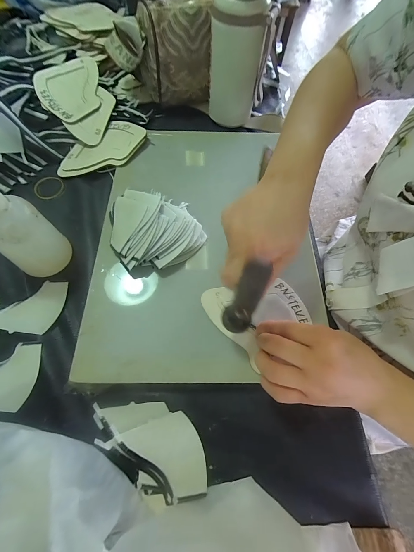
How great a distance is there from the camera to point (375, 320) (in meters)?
0.259

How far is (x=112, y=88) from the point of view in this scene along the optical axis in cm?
49.1

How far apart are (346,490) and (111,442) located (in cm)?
23.2

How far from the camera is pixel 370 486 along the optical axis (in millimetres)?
235

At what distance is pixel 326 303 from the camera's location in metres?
0.304

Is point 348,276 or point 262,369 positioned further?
point 348,276

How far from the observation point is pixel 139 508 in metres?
0.216

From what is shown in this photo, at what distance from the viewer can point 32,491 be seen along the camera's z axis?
0.186 m

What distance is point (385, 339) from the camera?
0.243 meters

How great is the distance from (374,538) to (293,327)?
0.652ft

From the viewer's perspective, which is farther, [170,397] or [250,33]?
[250,33]

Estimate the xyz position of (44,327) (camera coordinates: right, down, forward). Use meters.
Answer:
(-0.194, 0.062, 0.290)

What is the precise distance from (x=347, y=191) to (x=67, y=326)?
1597 millimetres

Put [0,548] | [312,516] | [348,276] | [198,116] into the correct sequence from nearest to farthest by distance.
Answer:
[0,548]
[312,516]
[348,276]
[198,116]

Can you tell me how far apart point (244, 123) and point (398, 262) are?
40.3 cm

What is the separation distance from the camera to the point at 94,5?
545mm

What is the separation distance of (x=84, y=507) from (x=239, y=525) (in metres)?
0.119

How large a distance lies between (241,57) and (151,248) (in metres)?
0.336

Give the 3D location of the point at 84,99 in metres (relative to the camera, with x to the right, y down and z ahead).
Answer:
(-0.210, -0.303, 0.417)

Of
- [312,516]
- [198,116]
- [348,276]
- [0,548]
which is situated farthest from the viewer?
[198,116]

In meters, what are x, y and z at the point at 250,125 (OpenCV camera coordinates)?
(0.083, -0.291, 0.469)

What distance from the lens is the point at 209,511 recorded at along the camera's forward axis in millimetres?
203
